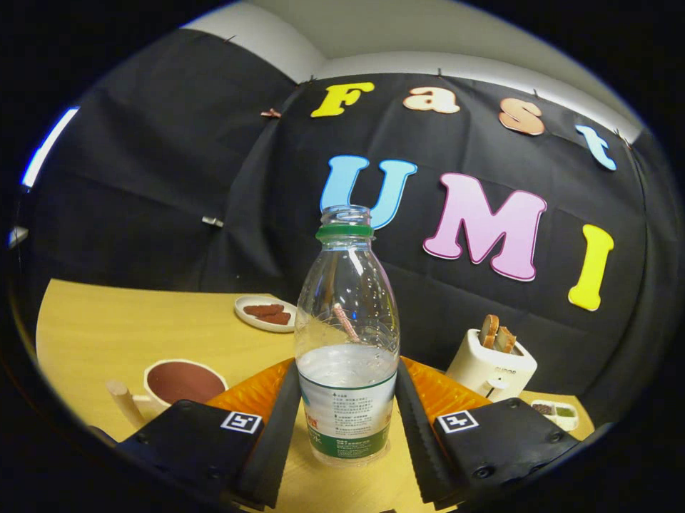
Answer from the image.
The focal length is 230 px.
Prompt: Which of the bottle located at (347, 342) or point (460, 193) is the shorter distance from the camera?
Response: The bottle located at (347, 342)

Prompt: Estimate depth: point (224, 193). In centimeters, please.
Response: Approx. 104.5 centimetres

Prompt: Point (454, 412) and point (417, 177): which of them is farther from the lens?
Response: Point (417, 177)

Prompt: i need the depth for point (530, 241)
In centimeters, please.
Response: Approx. 50.6 centimetres

